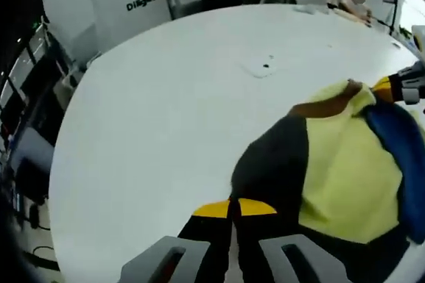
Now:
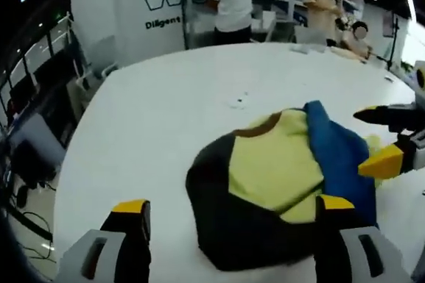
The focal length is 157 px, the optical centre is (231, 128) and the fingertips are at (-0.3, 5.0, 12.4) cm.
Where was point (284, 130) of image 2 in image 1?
[352, 109]
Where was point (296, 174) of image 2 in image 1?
[375, 170]
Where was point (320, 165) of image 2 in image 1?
[393, 156]
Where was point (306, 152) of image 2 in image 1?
[374, 138]
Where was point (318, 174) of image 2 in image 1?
[396, 169]
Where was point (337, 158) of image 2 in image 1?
[407, 147]
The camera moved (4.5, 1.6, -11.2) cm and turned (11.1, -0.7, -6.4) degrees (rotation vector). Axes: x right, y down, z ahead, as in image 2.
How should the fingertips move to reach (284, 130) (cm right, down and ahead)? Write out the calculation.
Match in image 1: (352, 109)
Lens distortion: too large to triangulate
Depth by eye ≈ 26.7 cm
Right of the camera ≈ 9.5 cm
Down from the camera ≈ 0.4 cm
Offset = (right, down, depth) − fingertips = (9.5, 0.4, 26.7) − (-0.3, 5.0, 12.4) = (9.8, -4.6, 14.3) cm
Would closing now pinch that exact spot? no
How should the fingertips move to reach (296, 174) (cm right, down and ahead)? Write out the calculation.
Match in image 1: (375, 170)
Lens distortion: too large to triangulate
Depth by eye ≈ 19.9 cm
Right of the camera ≈ 9.2 cm
Down from the camera ≈ 6.5 cm
Offset = (right, down, depth) − fingertips = (9.2, 6.5, 19.9) − (-0.3, 5.0, 12.4) = (9.5, 1.5, 7.5) cm
Would closing now pinch that exact spot? no
